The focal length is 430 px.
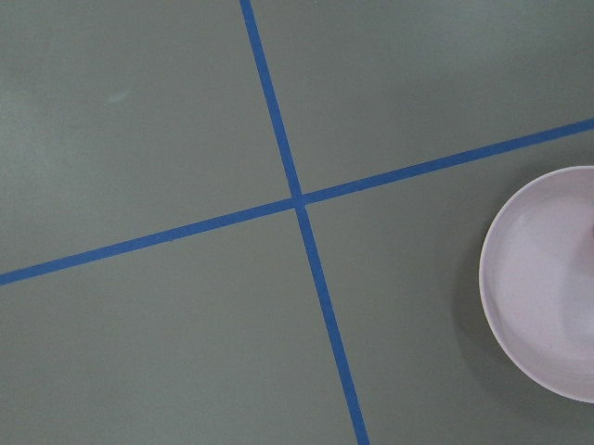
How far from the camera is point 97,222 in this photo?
0.401m

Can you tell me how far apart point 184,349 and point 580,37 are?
18.71 inches

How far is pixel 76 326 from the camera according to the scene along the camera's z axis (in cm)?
39.1

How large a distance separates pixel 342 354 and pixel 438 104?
24.9 centimetres

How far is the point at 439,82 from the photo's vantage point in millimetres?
410

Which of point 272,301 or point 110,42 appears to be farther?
point 110,42

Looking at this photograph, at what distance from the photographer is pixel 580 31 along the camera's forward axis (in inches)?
16.21

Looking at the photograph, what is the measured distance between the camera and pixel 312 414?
0.380 meters

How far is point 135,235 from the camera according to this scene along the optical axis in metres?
0.399

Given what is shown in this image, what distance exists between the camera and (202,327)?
1.276 feet

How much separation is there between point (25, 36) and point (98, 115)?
0.371 feet

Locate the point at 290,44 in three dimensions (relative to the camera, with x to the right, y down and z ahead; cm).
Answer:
(-0.6, -17.4, 41.6)

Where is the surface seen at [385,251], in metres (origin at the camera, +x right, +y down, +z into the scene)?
(0.081, 0.025, 0.394)

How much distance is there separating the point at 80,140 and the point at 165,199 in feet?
0.333

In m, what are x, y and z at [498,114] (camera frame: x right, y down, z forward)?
(0.190, -0.104, 0.405)

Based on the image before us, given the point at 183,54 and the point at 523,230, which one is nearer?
the point at 523,230

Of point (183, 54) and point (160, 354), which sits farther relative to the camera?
point (183, 54)

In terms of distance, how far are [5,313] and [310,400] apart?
0.289m

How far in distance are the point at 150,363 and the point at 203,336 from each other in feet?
0.173

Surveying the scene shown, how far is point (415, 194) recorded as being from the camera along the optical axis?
1.308 feet

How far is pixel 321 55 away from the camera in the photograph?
1.361 feet
